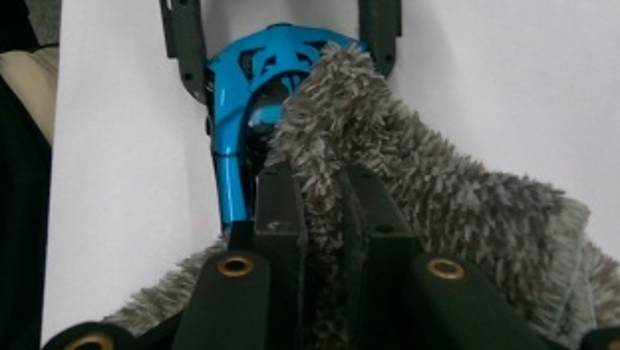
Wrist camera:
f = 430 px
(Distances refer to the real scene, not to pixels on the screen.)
- Could you work out the distance between the point at (444,341) and the point at (563,138)?
- 6.3 inches
- depth from camera for the point at (444,341)
- 2.2 inches
- Work out how far the point at (68,18) is from the camera's viewpoint.
- 7.7 inches
